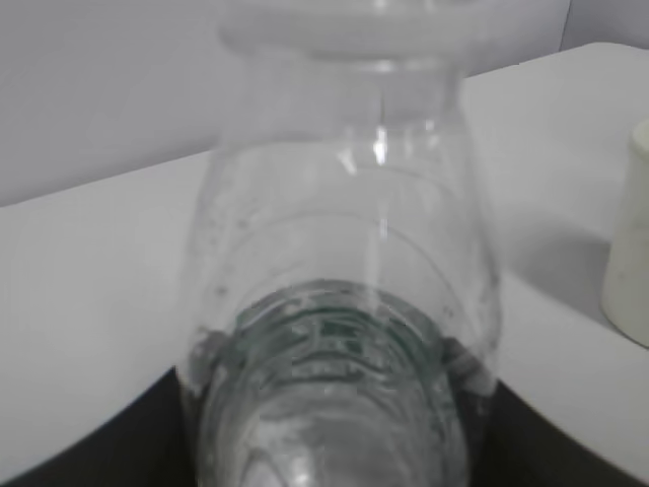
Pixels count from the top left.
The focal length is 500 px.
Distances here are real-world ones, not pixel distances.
A straight line from point (322,70) to point (133,74) would be 17 cm long.
distance from point (579,131) to point (414,159) is roughly 16 cm
The range from the camera to point (133,74) is 35 cm.
Looking at point (322,70) and point (82,416), the one further back is point (322,70).
Of point (579,131) and point (337,195), the more distant from the viewpoint is point (579,131).
